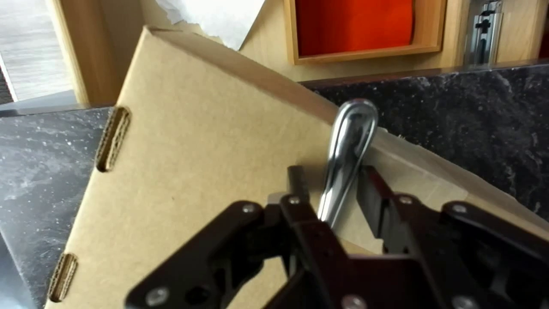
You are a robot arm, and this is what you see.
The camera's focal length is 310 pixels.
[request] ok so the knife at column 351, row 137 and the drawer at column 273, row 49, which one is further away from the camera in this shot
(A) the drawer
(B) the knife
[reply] A
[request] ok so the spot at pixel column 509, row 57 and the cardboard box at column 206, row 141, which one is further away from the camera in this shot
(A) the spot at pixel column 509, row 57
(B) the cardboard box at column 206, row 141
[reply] A
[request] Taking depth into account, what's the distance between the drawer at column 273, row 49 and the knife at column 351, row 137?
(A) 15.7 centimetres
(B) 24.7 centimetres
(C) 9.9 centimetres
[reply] B
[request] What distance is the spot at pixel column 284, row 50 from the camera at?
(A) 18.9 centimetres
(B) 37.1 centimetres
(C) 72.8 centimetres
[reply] B
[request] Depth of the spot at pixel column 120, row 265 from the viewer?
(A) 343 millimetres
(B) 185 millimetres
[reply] B
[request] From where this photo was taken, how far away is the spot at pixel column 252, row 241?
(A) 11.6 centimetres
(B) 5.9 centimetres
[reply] A
